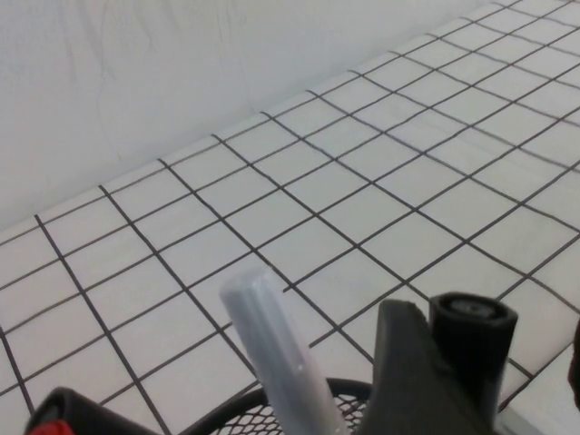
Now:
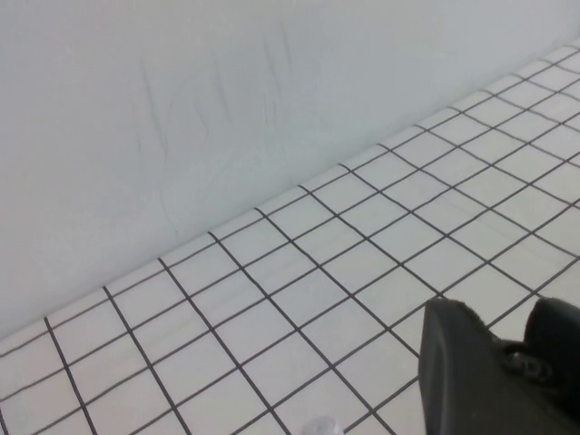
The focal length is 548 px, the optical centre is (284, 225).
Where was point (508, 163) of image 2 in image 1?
[489, 84]
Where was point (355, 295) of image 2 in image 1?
[320, 214]
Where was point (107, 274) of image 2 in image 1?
[39, 203]
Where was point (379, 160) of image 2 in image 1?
[349, 85]
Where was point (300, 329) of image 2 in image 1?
[257, 249]
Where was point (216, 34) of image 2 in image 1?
out of view
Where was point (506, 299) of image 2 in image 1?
[488, 211]
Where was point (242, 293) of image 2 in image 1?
[193, 217]
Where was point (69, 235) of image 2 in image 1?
out of view
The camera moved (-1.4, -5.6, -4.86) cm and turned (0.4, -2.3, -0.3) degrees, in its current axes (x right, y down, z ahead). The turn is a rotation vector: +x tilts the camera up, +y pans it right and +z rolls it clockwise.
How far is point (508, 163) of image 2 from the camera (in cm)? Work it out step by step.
Match in image 1: (489, 84)
Lens distortion: small
With the camera's turn undone = (489, 84) rotated by (-0.4, 2.3, 0.3) degrees = (515, 87)
Parallax in y = 87 - 163 = -76 px
Pixels from centre = 87 - 225 = -138 px
Depth = (focal length * move down - pixels from centre * move ahead) / parallax = (548 * (-5.6) - (-138) * (-4.86)) / (-76) = (-3068.8 - 670.68) / (-76) = -3739.48 / (-76) = 49.2 cm
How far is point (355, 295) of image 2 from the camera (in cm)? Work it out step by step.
Match in image 1: (320, 214)
Lens distortion: small
With the camera's turn undone = (320, 214) rotated by (-0.4, 2.3, 0.3) degrees = (342, 218)
Parallax in y = 218 - 295 = -77 px
Pixels from centre = 218 - 225 = -7 px
Depth = (focal length * move down - pixels from centre * move ahead) / parallax = (548 * (-5.6) - (-7) * (-4.86)) / (-77) = (-3068.8 - 34.02) / (-77) = -3102.82 / (-77) = 40.3 cm
